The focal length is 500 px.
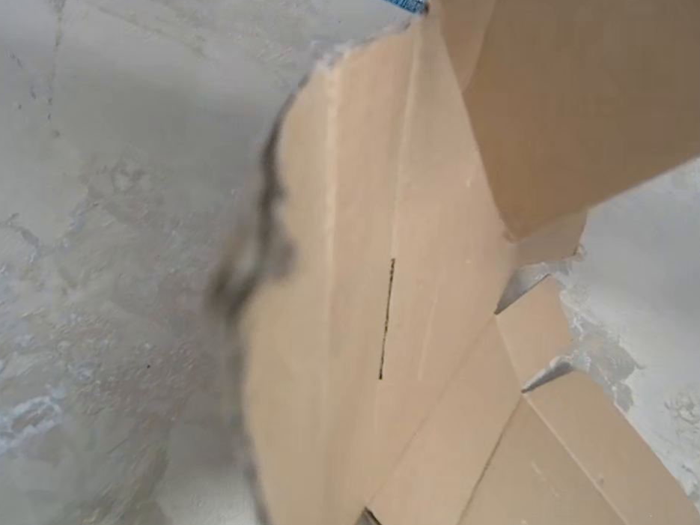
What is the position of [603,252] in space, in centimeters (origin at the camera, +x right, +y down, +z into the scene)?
(19.8, -0.7, 41.6)

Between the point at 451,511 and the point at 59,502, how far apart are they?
17.1cm

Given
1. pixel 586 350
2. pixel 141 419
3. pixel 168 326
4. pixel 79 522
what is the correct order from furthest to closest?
pixel 586 350
pixel 168 326
pixel 141 419
pixel 79 522

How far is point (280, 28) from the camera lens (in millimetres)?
350

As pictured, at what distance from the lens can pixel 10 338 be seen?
0.616 feet

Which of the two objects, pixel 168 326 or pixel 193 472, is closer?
pixel 193 472

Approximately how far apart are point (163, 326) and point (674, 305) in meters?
0.407

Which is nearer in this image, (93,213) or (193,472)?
(193,472)

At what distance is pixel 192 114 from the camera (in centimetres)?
28.1

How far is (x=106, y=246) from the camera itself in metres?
0.223

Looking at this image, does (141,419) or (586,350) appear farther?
(586,350)

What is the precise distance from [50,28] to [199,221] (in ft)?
0.417

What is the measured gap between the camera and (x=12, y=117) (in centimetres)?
22.9

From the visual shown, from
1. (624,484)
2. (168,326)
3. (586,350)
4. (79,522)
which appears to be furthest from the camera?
(586,350)

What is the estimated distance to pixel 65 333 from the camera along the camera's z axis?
7.80 inches

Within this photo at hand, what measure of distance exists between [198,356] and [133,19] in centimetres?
19.4

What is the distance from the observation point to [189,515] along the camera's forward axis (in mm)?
190

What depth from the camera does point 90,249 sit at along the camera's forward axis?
0.219 metres

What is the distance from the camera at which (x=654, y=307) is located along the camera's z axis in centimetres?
41.6

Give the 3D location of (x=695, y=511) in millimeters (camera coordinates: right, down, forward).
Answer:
(218, 149, 332)

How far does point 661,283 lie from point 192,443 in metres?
0.399

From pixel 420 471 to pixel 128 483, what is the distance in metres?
0.133

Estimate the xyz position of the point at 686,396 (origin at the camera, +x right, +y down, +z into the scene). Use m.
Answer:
(0.242, 0.092, 0.383)
